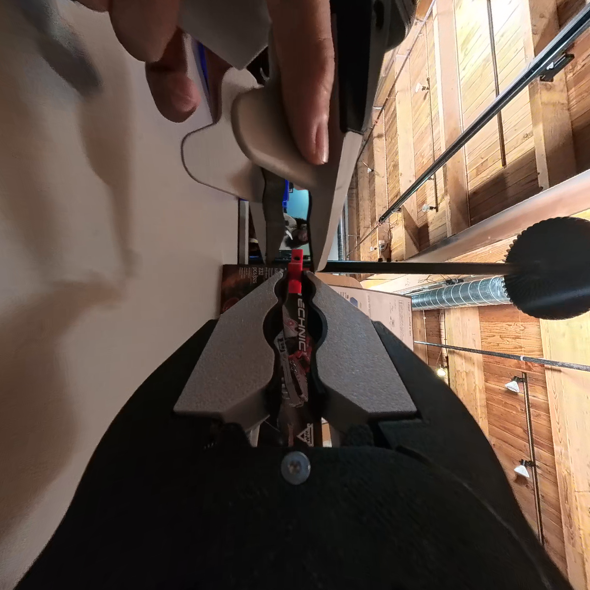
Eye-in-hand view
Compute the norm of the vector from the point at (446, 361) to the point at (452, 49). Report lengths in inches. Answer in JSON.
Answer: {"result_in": 185.7}
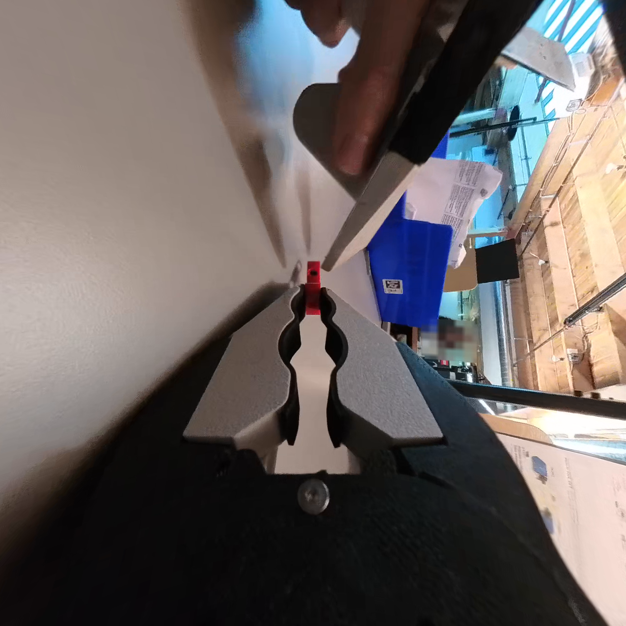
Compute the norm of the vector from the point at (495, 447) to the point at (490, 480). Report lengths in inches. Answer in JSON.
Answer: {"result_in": 0.3}
